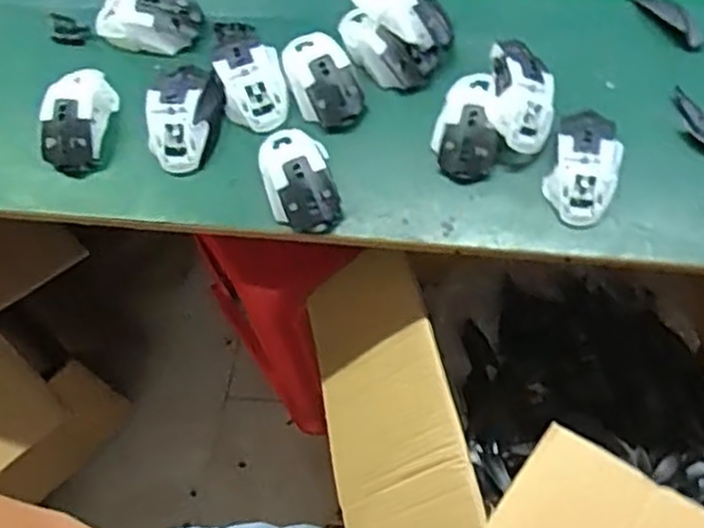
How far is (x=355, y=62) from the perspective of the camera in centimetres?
79.5

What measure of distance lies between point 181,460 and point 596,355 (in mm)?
872

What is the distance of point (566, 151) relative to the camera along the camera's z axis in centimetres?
69.3

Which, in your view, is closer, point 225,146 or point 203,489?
point 225,146

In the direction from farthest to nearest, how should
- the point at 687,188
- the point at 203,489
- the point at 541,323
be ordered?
the point at 203,489 → the point at 541,323 → the point at 687,188

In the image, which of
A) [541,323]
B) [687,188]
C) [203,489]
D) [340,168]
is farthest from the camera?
[203,489]

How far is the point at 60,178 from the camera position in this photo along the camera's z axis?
0.794 m

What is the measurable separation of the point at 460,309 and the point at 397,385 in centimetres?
23.2

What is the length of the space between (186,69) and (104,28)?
0.113m

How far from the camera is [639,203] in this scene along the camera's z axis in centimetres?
69.1

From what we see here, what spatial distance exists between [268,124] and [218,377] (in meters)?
0.819

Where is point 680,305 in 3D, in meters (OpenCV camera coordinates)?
(0.445, 0.056, 0.927)

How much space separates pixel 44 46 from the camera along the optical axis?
0.871m

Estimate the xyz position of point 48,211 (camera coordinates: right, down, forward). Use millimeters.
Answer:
(-302, -47, 784)

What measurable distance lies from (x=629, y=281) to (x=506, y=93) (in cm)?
38.3

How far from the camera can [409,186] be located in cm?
73.4

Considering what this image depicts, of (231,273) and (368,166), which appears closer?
(368,166)

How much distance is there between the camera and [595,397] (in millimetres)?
913

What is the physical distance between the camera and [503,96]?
71.0 cm

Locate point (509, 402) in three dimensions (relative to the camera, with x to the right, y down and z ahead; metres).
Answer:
(0.215, 0.188, 0.933)

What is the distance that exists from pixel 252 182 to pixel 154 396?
83.4 centimetres

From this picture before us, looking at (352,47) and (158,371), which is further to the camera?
(158,371)

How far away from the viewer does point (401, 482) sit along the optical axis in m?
0.730
